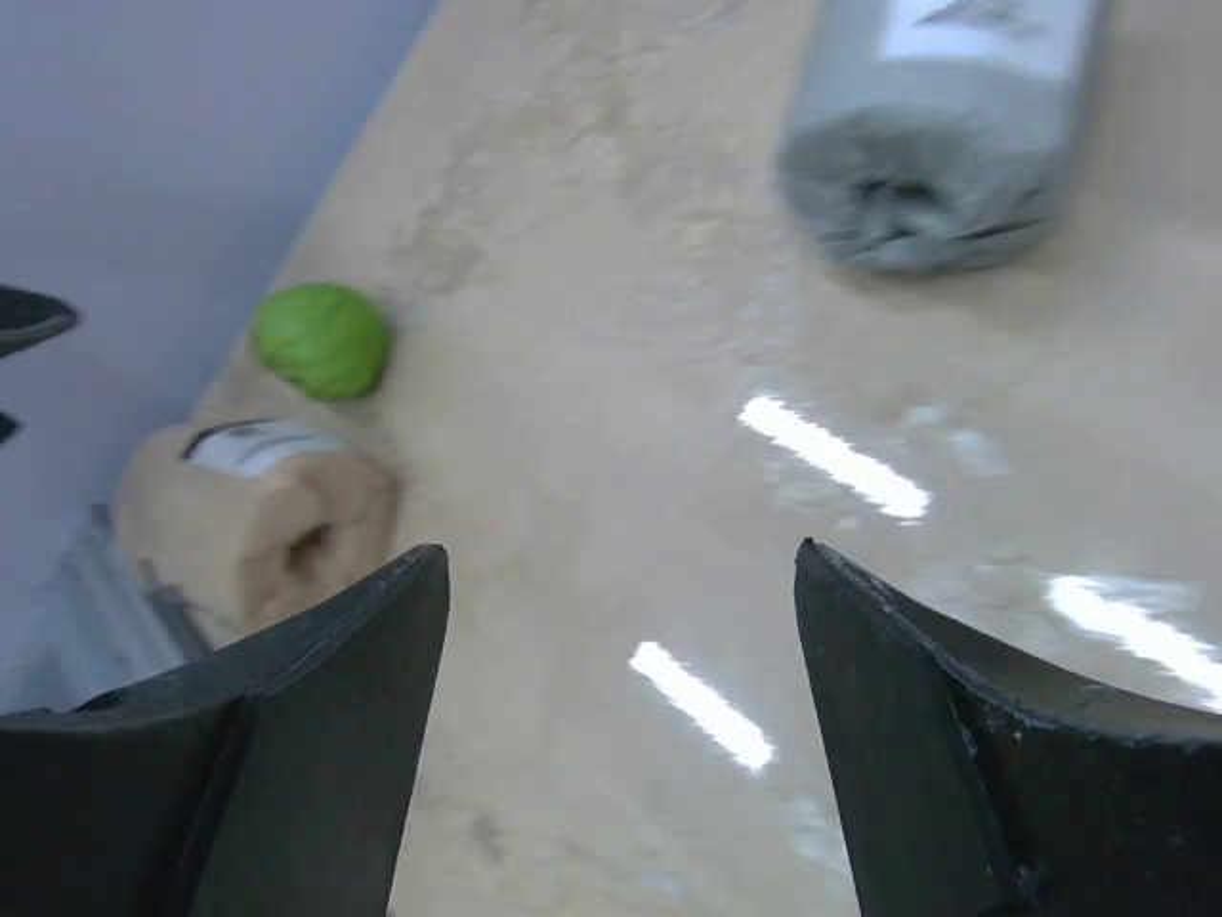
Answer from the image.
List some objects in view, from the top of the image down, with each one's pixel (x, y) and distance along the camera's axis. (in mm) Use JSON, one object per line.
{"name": "gray rolled towel", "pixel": [923, 136], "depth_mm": 243}
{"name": "green ball", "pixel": [331, 341], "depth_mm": 432}
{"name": "beige rolled towel", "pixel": [256, 524], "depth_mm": 362}

